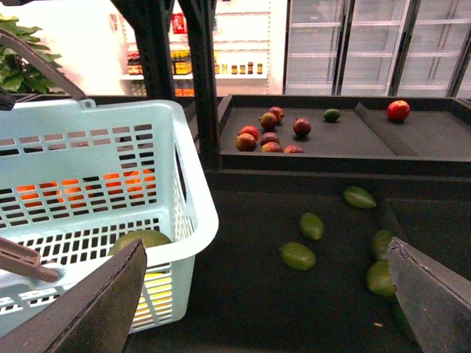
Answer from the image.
### How far am I from the basket @ 92,173, measured at the fingertips? Give it in cm. Number only.
41.4

